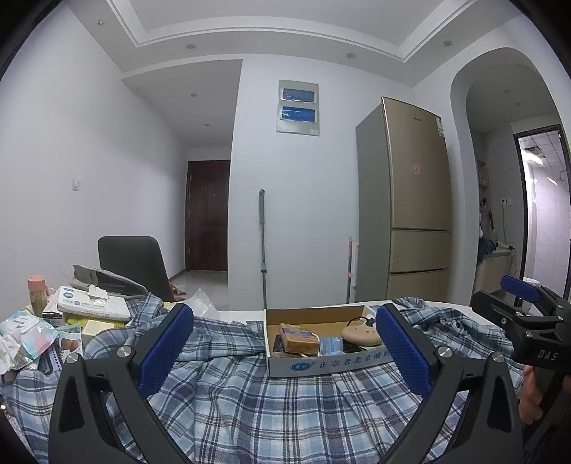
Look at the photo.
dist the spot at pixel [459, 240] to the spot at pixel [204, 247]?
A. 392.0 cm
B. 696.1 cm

A. 392.0 cm

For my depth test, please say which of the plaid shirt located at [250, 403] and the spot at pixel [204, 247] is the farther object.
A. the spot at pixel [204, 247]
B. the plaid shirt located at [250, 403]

A. the spot at pixel [204, 247]

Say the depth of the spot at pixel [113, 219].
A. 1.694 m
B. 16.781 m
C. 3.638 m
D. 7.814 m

A. 1.694 m

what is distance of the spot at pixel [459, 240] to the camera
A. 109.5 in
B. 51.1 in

B. 51.1 in

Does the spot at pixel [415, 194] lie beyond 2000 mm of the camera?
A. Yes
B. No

B. No

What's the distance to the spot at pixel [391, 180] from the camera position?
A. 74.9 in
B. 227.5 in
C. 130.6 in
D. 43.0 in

D. 43.0 in

